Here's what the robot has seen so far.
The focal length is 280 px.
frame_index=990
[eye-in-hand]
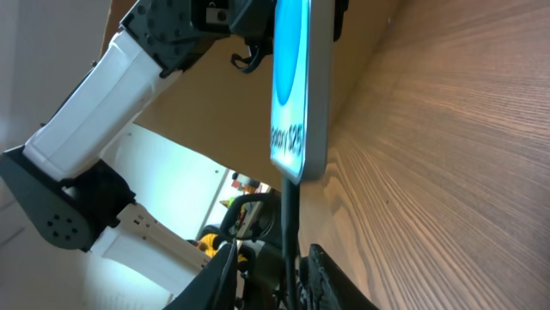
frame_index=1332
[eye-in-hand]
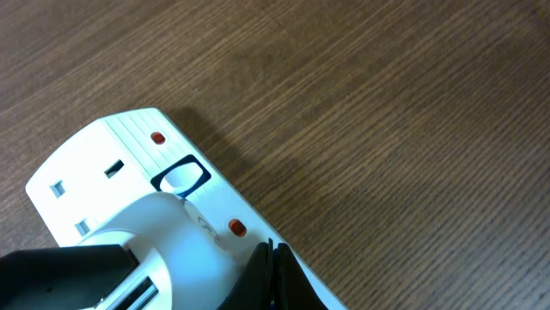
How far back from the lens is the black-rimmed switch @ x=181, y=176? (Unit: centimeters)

Roughly 11.5 cm.

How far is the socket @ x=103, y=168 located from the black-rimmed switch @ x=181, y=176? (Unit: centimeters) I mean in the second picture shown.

Roughly 3.3 cm.

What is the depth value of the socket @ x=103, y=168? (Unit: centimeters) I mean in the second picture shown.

Roughly 11.6 cm.

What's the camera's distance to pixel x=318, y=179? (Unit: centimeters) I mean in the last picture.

Roughly 13.0 cm.

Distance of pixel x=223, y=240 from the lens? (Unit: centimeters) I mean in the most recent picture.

Roughly 10.4 cm.

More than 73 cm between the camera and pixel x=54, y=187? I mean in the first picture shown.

No.

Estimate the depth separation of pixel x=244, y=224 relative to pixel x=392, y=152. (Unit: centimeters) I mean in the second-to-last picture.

Roughly 162.7 cm.

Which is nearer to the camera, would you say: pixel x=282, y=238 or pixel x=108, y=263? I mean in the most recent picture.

Pixel x=108, y=263.

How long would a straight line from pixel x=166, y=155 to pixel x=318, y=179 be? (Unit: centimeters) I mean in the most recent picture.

Roughly 6.9 cm.

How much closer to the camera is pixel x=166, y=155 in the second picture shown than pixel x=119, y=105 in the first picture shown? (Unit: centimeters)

14.9 cm.

